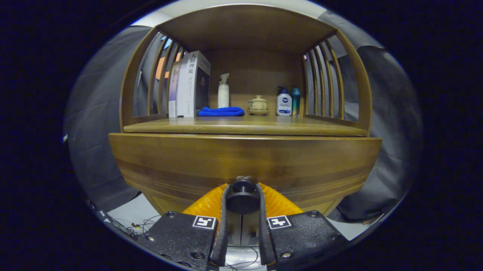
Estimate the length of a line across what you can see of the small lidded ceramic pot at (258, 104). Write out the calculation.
Actual span ≈ 6.9 cm
Opposite edges: (248, 105), (267, 105)
Apparent span = 267 - 248 = 19 px
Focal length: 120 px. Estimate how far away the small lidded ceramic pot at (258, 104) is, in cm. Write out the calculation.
Distance from the camera = focal length * actual span / apparent span = 120 * 6.9 / 19 = 43.6 cm
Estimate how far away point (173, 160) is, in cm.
14.0
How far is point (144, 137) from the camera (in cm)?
13.6
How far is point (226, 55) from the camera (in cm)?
43.3
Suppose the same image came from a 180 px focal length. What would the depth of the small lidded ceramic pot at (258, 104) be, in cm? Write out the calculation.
Distance from the camera = focal length * actual span / apparent span = 180 * 6.9 / 19 = 65.4 cm
